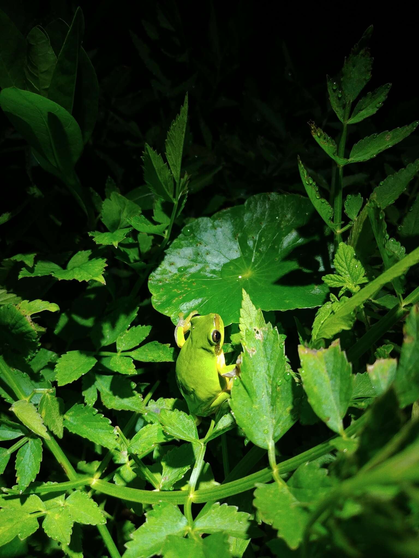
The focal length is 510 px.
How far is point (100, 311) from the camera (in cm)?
22.1
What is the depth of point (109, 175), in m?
0.27
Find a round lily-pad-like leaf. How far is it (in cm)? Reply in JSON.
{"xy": [242, 260], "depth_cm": 23.0}
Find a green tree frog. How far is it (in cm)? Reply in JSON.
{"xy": [203, 363], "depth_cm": 20.4}
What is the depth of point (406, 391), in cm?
12.7
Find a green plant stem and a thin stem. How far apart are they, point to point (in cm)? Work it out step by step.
Green plant stem: at (219, 489), depth ≈ 15.9 cm
Thin stem: at (341, 176), depth ≈ 18.4 cm
Gap across the image ≈ 11.3 cm
Depth gap = 18.4 - 15.9 = 2.5 cm
Distance = sqrt(gap across the image^2 + depth gap^2) = sqrt(11.3^2 + 2.5^2) = 11.6 cm
